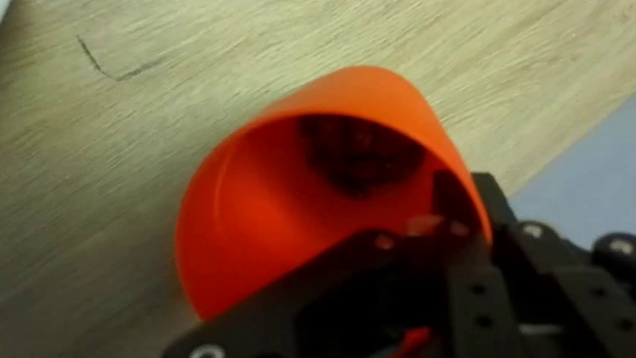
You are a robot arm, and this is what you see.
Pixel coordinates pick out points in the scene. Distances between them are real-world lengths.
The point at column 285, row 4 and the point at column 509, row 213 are 20.5 cm apart.
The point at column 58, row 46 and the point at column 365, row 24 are 16.9 cm apart.
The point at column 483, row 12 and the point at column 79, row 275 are 30.8 cm apart.
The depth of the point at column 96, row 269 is 30.2 cm.
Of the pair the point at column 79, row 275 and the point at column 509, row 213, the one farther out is the point at column 79, row 275.
